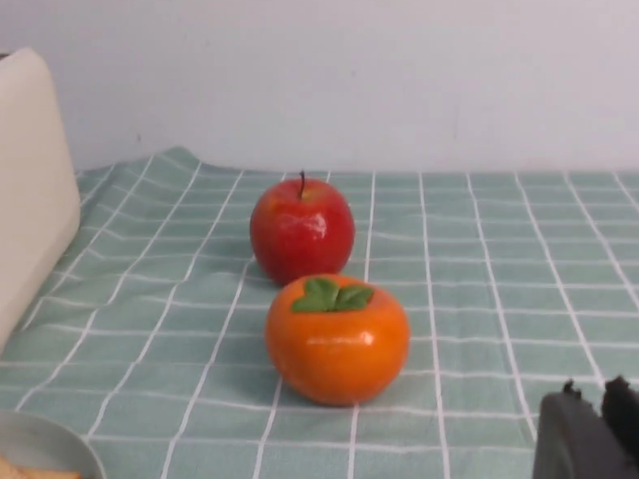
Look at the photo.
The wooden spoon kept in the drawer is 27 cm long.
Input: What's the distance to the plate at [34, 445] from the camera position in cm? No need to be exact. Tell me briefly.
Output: Close to 40 cm.
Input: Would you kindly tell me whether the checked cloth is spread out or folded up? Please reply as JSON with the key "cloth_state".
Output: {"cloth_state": "spread out"}
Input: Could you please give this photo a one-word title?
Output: Fruit
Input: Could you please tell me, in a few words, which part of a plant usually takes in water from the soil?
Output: The roots
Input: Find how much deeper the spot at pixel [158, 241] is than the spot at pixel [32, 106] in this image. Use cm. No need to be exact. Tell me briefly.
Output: 12 cm farther.
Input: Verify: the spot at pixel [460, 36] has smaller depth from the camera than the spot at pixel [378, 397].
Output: No.
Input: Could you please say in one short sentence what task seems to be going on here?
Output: A gripper seems to be getting ready to handle the fruit on the table.
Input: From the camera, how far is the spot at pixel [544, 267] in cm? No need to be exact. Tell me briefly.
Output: About 59 cm.
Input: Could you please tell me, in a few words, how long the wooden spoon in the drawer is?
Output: 27 cm
